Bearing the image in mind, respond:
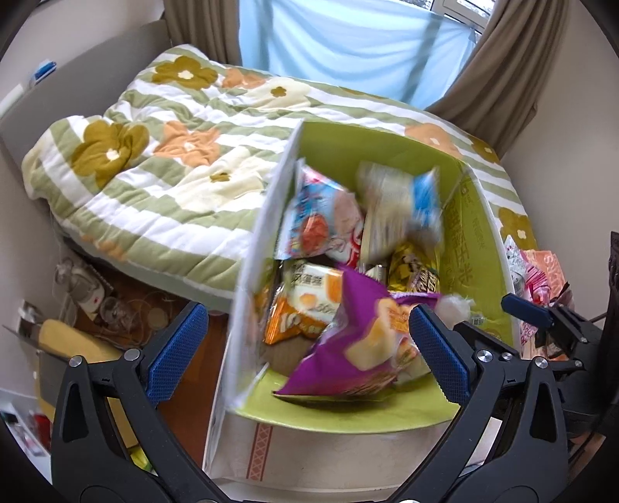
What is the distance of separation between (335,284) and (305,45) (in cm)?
141.8

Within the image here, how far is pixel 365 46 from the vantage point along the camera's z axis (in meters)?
1.00

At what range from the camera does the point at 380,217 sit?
278 mm

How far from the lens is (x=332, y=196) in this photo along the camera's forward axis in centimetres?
24.6

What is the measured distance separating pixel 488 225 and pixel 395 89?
4.422 feet

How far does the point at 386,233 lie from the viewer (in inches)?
10.80

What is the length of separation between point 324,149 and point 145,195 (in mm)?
523

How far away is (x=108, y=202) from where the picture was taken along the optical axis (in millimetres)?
482

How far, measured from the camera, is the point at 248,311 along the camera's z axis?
16.1cm

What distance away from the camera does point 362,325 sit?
0.448 feet

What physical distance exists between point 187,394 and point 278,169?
0.98m

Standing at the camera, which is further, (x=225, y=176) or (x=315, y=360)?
(x=225, y=176)

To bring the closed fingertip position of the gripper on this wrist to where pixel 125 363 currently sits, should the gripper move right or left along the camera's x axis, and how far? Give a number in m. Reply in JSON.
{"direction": "left", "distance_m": 0.063}

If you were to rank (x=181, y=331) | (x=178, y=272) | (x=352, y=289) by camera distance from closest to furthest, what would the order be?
1. (x=181, y=331)
2. (x=352, y=289)
3. (x=178, y=272)

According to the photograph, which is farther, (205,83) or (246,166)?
(205,83)

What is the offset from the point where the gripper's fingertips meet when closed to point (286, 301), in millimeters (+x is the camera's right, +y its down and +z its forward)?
(-22, 26, 92)

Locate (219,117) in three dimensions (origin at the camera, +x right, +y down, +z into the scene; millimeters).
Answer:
(-335, -451, 768)

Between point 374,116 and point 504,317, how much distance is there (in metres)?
0.94

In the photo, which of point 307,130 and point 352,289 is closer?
point 352,289

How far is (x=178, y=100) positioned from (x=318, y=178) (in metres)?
0.80

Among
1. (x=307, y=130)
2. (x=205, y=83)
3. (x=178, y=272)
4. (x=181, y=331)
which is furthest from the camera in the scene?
(x=205, y=83)

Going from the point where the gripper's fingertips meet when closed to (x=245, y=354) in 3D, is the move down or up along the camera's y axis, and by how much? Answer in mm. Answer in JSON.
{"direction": "down", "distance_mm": 47}

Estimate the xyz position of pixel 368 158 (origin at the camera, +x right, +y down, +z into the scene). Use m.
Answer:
(0.081, -0.108, 0.307)

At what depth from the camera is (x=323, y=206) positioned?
0.24 meters

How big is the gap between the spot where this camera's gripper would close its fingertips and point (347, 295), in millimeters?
28

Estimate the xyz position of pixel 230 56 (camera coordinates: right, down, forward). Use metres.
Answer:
(-0.459, -1.063, 1.039)

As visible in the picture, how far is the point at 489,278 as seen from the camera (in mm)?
214
